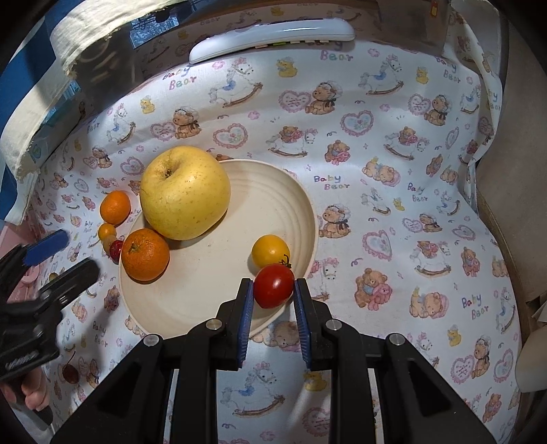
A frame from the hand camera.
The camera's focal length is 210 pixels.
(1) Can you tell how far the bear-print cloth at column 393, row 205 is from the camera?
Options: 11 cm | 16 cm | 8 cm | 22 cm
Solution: 22 cm
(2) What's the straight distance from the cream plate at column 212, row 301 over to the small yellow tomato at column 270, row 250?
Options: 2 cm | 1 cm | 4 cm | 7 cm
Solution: 7 cm
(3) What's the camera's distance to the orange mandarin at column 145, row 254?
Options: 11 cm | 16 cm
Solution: 16 cm
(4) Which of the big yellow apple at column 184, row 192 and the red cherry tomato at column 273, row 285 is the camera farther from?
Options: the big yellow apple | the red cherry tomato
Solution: the big yellow apple
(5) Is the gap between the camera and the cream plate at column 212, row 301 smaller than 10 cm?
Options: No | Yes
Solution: No
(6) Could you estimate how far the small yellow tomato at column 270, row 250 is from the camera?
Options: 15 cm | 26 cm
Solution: 15 cm
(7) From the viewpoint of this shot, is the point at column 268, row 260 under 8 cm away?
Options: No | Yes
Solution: No
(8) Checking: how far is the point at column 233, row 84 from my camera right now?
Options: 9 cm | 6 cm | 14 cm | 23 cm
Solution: 14 cm
